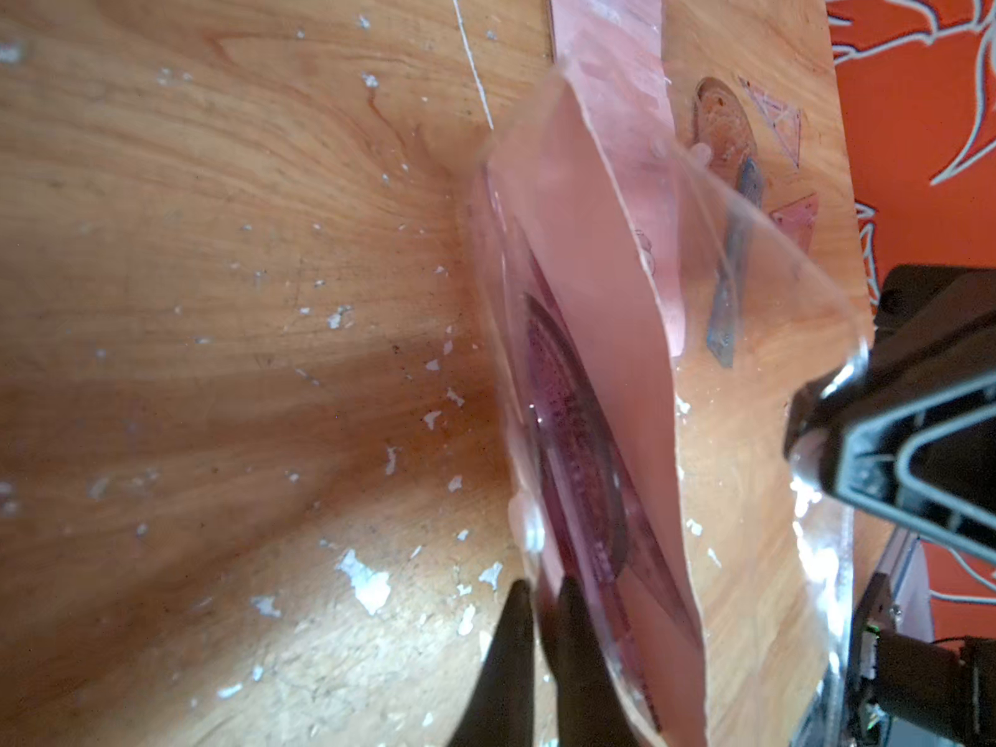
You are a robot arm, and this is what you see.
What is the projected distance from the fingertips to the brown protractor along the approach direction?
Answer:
Looks like 11.1 inches.
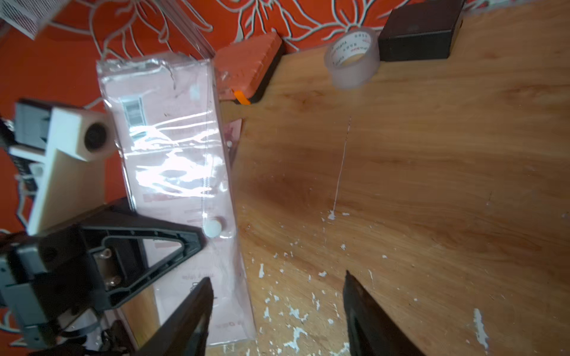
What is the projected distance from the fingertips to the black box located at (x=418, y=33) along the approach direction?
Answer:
Looks like 11.8 inches.
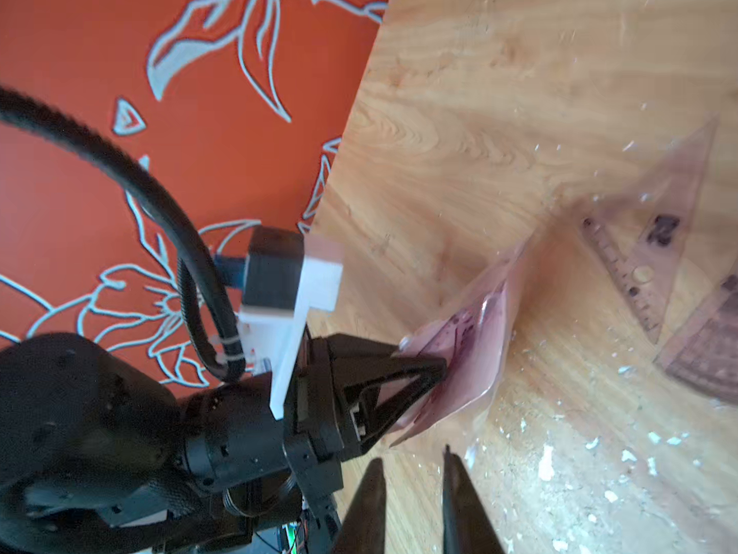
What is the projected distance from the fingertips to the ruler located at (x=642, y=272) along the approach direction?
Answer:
Looks like 4.4 inches.
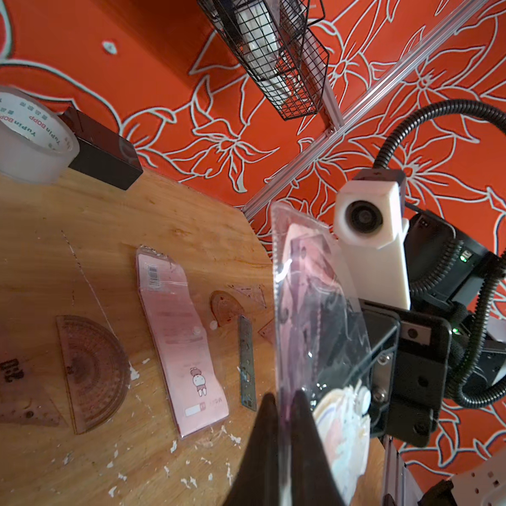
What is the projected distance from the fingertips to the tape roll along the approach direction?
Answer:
Looks like 9.6 inches.
